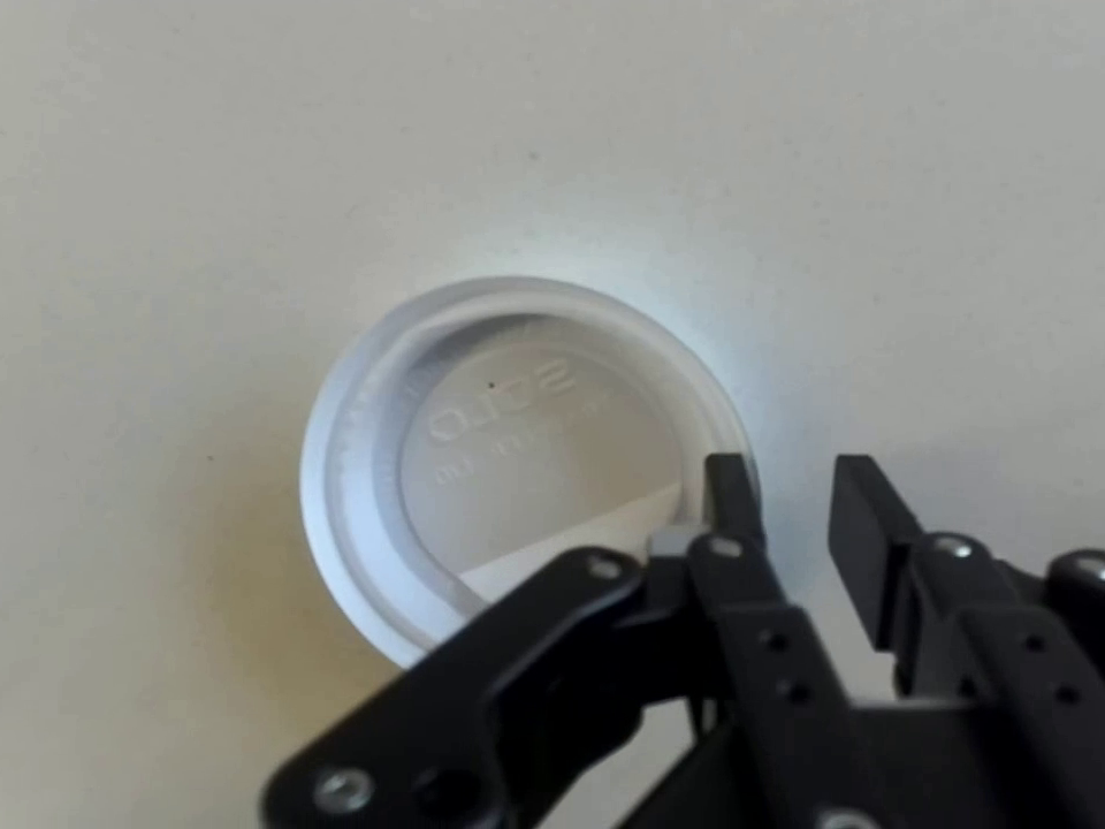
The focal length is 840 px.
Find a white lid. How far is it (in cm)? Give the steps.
Position in the image: (523, 418)
Edges: (307, 533), (685, 348)
Size in the image = √((685 - 307)² + (533 - 348)²) = 421 px
True size ≈ 9.0 cm
Distance from the camera = focal length · true size / size in the image = 840 · 9.0 / 421 = 18.0 cm
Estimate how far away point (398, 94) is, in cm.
16.7
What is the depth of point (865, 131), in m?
0.169
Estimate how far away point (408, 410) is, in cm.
18.5
